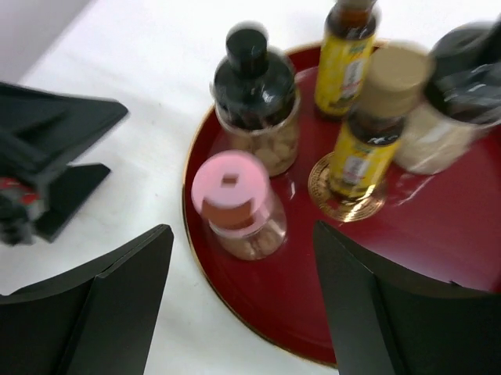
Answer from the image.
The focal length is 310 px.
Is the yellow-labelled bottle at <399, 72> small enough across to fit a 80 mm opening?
Yes.
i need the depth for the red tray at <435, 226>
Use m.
Looks like 0.263 m.
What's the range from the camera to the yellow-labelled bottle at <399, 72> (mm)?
144 mm, roughly.
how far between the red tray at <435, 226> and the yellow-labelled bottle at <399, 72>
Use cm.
17.2 cm or so.
